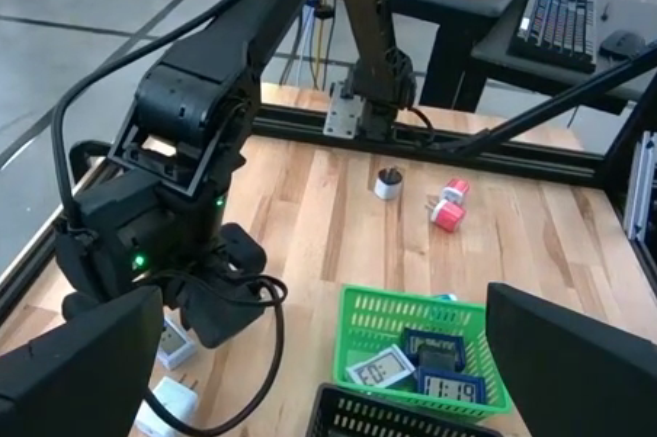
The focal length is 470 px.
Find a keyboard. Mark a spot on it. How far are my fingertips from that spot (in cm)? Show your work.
Where the fingertips would meet: pixel (326, 303), depth ≈ 11.0 cm
Keyboard: pixel (555, 34), depth ≈ 89.6 cm
Forward = object depth - fingertip depth = 89.6 - 11.0 = 78.6 cm
Right of the fingertips ≈ 51.4 cm
Down from the fingertips ≈ -37.9 cm
Straight-line distance = √(forward² + right² + down²) = √(78.6² + 51.4² + (-37.9)²) = 101.3 cm
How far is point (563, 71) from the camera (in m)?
0.86
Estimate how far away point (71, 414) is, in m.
0.07
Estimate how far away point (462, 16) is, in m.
0.90
